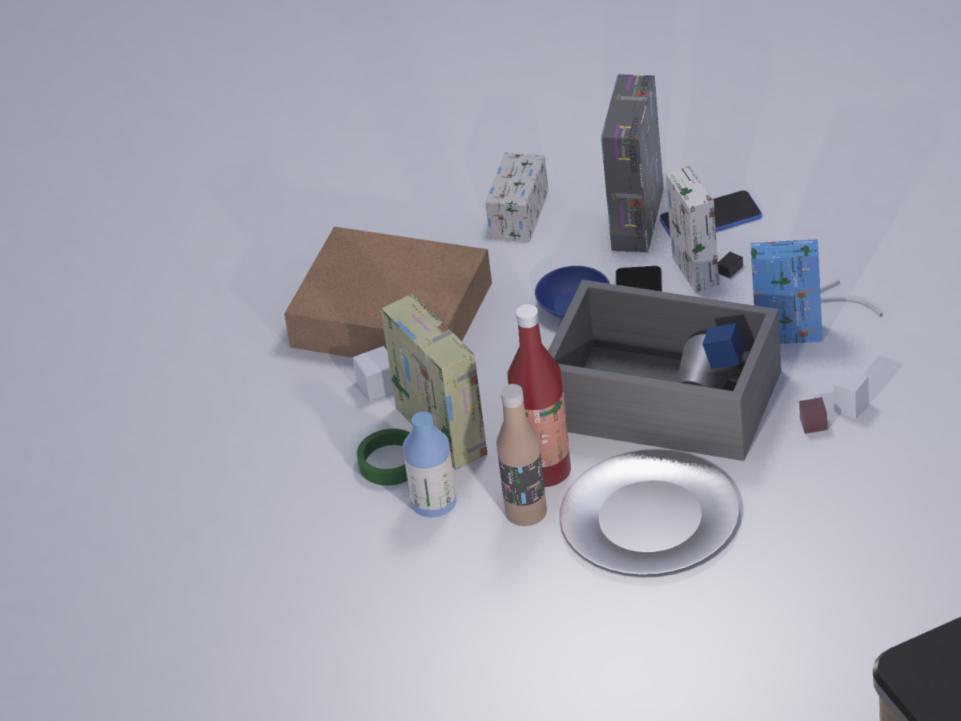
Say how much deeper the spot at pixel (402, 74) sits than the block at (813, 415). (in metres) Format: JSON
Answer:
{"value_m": 0.77}
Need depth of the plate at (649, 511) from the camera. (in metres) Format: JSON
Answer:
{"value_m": 4.99}
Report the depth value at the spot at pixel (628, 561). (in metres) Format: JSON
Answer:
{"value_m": 4.91}
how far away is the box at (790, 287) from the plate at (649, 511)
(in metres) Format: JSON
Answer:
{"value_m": 0.42}
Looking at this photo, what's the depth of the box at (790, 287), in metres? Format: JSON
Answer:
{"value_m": 5.17}
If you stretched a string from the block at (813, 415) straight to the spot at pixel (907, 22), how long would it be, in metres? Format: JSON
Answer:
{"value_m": 1.00}
